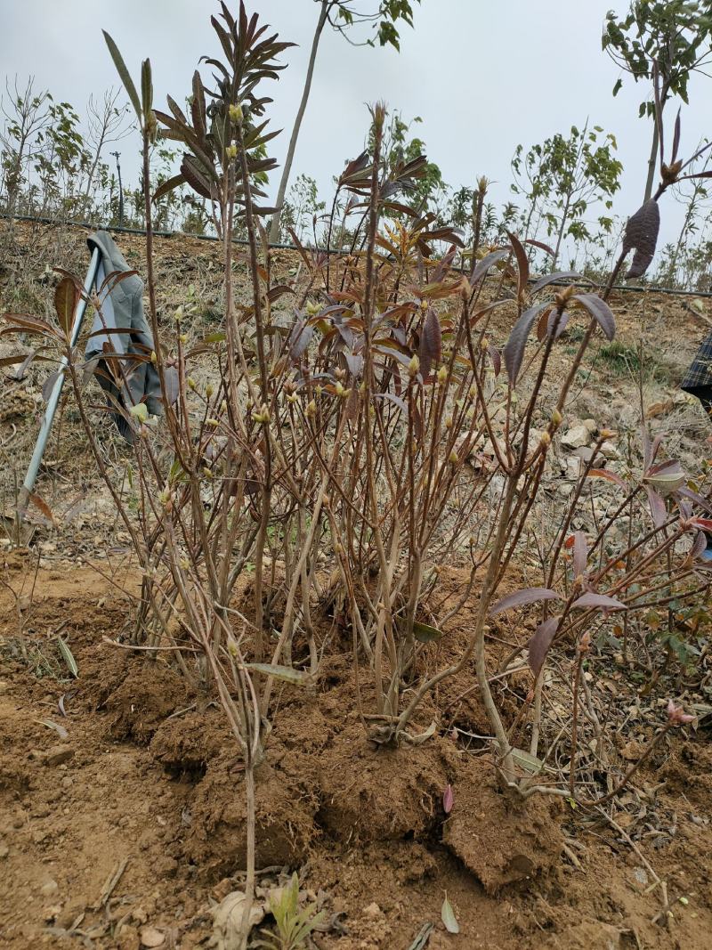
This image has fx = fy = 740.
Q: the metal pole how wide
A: Roughly 2.7 cm.
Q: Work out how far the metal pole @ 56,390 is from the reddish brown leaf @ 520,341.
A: Roughly 198.4 cm.
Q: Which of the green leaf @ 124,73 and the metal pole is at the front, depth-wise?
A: The green leaf.
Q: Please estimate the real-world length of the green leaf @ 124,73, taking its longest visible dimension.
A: Roughly 10.4 cm.
